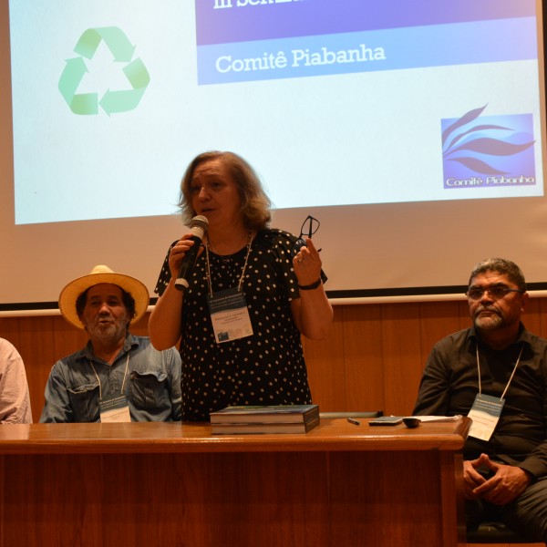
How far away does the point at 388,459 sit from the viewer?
1.79 m

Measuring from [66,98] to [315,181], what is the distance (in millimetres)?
1350

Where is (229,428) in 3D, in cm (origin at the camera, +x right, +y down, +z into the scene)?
(-11, 39, 188)

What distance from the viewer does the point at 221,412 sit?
1.90m

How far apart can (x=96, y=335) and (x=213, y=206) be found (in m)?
1.03

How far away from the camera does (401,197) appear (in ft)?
11.3

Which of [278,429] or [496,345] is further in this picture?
[496,345]

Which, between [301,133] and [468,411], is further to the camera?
[301,133]

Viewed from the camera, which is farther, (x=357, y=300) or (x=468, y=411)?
(x=357, y=300)

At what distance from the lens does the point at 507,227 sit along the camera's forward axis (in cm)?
335

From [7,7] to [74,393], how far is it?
6.97 feet

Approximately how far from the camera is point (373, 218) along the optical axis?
3.47 m

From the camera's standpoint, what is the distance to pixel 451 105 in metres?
3.39

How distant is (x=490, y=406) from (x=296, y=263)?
3.43ft

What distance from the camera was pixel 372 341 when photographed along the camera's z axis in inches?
140

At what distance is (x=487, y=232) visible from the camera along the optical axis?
3.36 m

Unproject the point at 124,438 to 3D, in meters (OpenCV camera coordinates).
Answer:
(-0.37, 0.41, 1.89)

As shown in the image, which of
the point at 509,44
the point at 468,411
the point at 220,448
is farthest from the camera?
the point at 509,44

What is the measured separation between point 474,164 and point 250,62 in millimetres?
1145

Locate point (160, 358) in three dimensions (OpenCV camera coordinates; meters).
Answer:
(-0.46, 0.34, 3.06)

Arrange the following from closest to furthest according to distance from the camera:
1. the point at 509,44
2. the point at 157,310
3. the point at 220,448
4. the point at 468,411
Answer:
1. the point at 220,448
2. the point at 157,310
3. the point at 468,411
4. the point at 509,44

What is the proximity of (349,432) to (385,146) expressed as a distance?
1909 mm

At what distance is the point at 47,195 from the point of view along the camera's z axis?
3.80 metres
